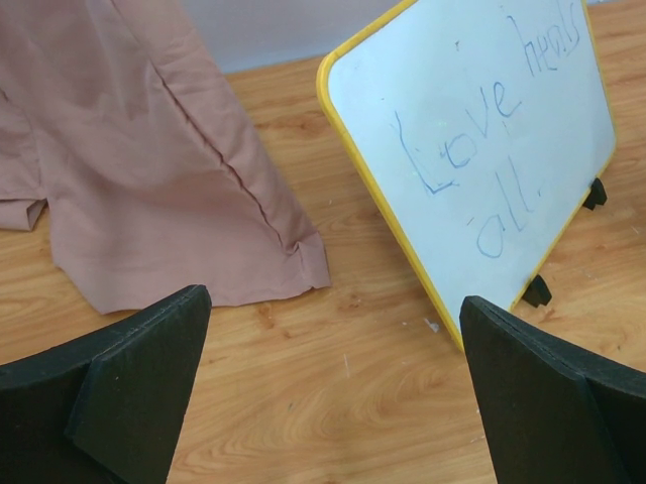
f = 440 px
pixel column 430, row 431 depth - 14.6 inches
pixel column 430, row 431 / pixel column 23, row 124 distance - 20.9 inches
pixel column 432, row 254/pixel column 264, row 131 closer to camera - pixel column 432, row 254
